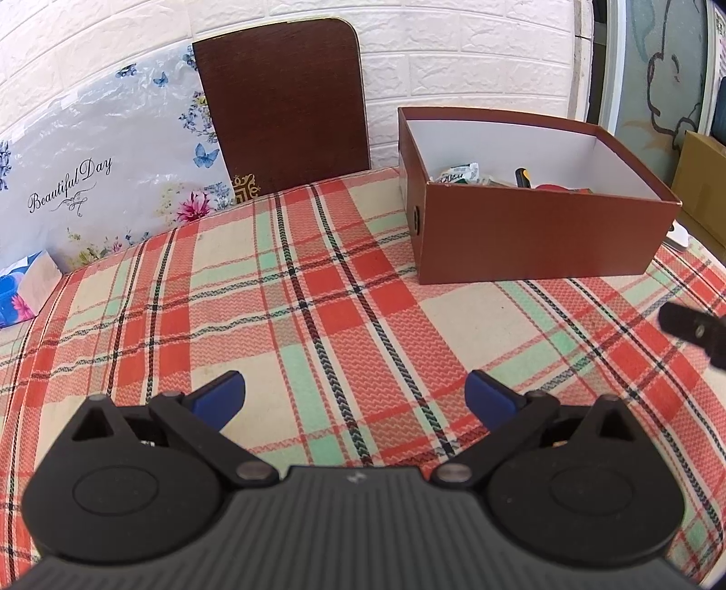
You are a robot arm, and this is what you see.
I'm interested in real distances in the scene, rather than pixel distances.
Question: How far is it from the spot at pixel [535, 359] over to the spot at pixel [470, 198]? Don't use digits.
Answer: Thirteen centimetres.

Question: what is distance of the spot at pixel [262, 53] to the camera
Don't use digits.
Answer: Thirty-four centimetres.

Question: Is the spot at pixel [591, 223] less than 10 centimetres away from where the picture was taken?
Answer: No.

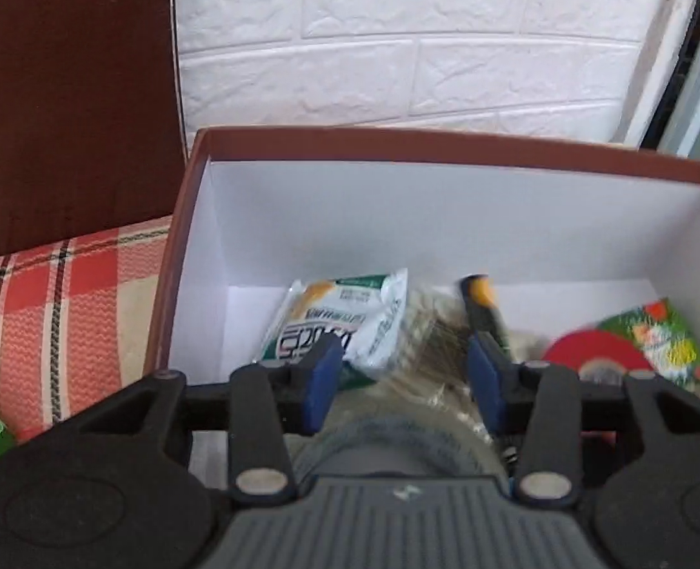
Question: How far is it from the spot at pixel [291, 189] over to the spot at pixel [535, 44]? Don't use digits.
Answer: Thirty centimetres.

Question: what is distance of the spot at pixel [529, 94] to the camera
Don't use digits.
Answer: Forty-one centimetres.

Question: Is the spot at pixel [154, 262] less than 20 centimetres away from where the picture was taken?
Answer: No.

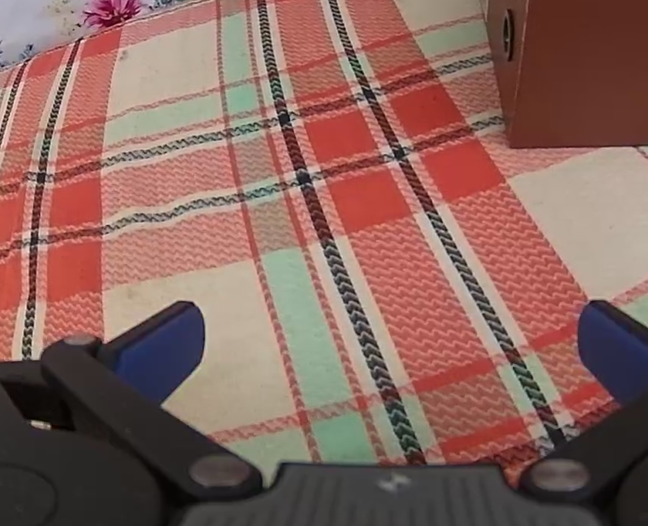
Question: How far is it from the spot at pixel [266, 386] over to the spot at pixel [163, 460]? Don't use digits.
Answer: Sixteen centimetres.

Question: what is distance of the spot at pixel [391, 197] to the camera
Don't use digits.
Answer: Twenty-seven centimetres.

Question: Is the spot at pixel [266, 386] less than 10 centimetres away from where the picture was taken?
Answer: No.

